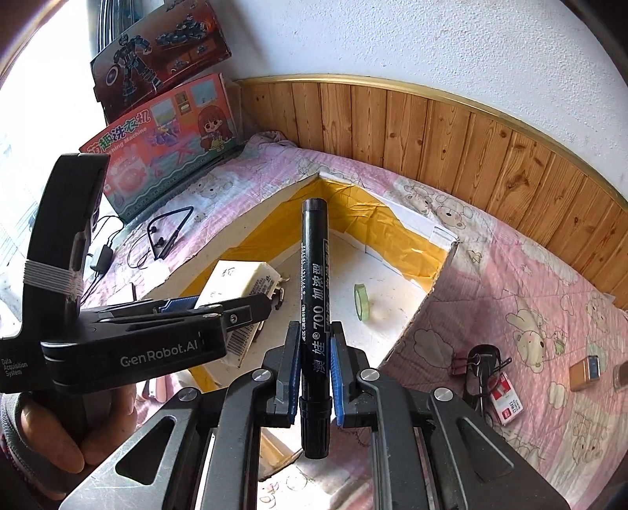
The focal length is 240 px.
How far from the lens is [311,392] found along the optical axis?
10.1 cm

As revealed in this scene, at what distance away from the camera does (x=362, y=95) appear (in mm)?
437

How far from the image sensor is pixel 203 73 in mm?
501

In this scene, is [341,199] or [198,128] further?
[198,128]

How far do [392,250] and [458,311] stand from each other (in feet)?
0.45

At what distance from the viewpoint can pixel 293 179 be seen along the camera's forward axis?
547 mm

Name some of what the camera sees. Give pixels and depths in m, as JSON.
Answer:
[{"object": "tape roll", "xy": [362, 301], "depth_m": 0.286}, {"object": "black marker", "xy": [315, 314], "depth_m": 0.110}]

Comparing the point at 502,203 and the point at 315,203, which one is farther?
the point at 502,203

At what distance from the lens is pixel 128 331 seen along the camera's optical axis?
0.07 m

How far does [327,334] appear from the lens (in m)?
0.11

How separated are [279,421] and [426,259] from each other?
0.934 ft

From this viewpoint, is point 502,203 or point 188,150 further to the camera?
point 188,150

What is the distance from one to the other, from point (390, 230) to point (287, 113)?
514 mm

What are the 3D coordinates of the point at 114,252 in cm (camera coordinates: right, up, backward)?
(-50.3, 3.4, -45.8)

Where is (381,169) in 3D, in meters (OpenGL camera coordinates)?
(0.162, 0.231, -0.531)

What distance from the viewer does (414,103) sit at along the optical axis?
382 mm

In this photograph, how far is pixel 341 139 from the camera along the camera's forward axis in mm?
564

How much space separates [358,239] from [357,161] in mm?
284
